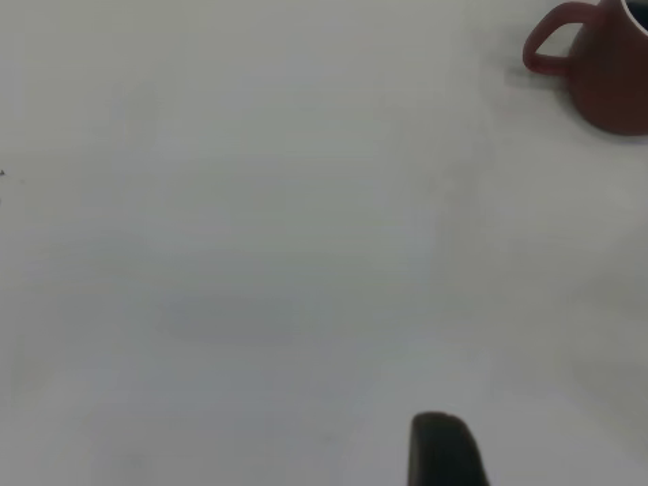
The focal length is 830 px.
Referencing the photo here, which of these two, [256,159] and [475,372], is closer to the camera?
[475,372]

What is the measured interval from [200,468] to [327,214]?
0.596 feet

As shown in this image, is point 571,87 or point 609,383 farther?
point 571,87

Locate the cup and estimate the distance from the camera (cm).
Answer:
(640, 61), 53.2 cm

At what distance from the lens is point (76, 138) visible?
1.794 feet

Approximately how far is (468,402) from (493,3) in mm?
317

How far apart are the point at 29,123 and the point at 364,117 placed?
22.3cm

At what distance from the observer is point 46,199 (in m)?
0.523

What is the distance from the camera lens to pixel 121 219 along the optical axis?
52.1cm

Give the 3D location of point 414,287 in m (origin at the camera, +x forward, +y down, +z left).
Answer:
(0.520, 0.028, -0.056)

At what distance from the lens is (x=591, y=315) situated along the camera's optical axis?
524mm

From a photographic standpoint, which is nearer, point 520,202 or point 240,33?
point 520,202

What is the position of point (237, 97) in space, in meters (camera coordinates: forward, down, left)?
(0.577, -0.100, 0.059)

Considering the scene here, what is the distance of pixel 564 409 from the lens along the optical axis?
0.492 m

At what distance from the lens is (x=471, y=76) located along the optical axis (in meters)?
0.607

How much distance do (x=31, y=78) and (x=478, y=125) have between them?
1.003 ft

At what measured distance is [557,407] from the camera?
492 millimetres

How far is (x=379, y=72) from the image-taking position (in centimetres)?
60.0
